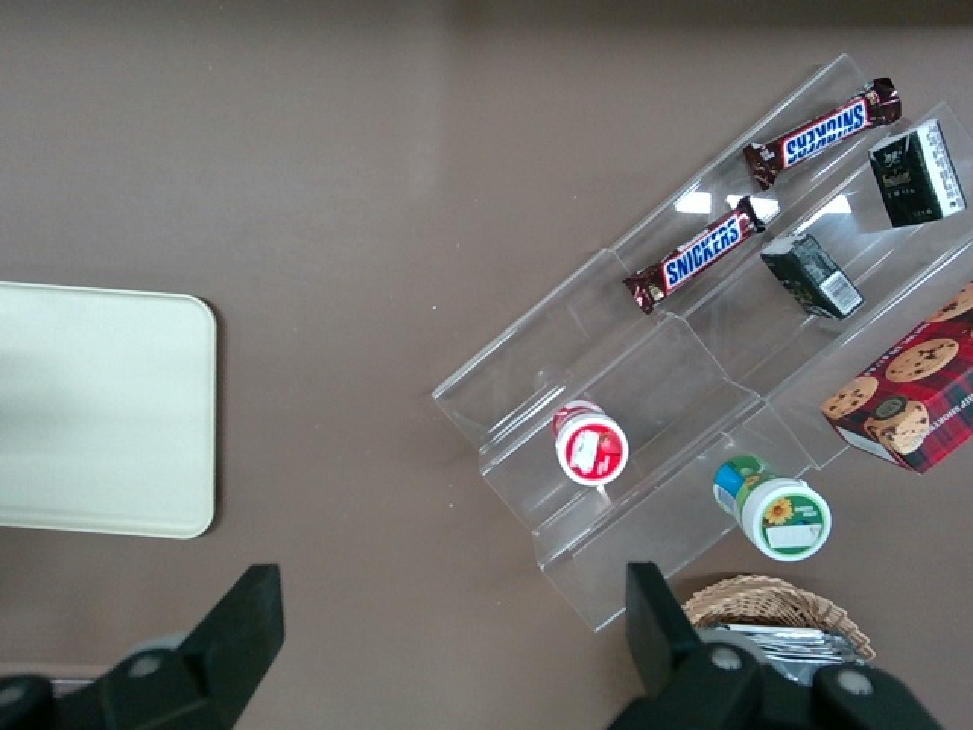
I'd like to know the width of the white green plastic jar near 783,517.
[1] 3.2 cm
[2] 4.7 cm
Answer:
2
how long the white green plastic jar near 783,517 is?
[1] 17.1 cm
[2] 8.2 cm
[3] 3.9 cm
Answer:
2
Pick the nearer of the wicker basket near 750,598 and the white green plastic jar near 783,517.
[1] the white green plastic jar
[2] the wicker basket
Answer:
1
